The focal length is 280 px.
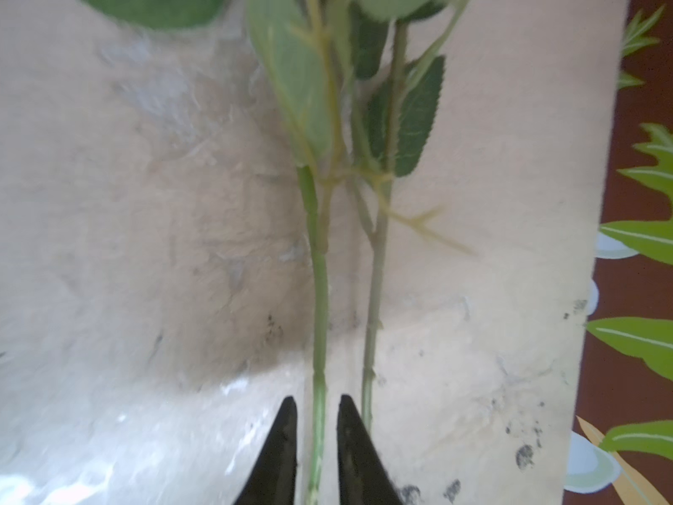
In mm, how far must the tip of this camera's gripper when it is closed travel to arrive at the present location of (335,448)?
43

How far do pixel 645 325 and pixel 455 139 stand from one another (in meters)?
0.222

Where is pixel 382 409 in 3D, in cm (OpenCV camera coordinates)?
(2.0, 6.8, 13.3)

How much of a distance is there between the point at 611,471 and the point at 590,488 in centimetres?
2.9

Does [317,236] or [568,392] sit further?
[568,392]

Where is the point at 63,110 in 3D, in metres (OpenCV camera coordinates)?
(-0.074, -0.036, 0.071)

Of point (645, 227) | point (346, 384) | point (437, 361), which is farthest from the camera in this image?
point (645, 227)

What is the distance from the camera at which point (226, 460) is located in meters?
0.104

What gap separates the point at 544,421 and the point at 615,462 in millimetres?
124

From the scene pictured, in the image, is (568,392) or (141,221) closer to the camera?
(141,221)

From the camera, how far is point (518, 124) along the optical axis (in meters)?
0.144

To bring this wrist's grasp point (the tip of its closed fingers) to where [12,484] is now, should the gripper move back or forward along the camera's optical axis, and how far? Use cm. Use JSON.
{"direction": "back", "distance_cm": 1.8}

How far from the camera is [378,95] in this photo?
0.352ft

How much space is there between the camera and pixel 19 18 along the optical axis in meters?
0.065

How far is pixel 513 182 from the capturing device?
14.8cm

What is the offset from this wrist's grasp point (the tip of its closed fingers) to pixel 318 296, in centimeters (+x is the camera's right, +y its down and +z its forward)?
(-0.1, -3.4, 1.6)

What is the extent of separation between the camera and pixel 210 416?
0.327ft

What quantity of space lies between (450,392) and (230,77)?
163 millimetres

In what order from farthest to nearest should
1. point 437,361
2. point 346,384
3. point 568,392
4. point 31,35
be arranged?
point 568,392 → point 437,361 → point 346,384 → point 31,35

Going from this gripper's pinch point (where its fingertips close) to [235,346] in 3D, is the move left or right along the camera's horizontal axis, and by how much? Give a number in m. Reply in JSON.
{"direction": "left", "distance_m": 0.030}

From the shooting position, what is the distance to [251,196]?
0.095 m

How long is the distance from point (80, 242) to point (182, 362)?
4.6 cm

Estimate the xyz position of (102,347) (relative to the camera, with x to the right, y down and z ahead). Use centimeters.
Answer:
(-7.3, 2.7, 8.2)

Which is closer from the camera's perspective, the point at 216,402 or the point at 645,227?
the point at 216,402

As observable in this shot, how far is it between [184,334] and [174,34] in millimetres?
86

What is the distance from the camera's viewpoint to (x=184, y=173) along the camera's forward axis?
0.280 ft

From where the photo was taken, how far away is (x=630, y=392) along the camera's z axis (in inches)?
9.34
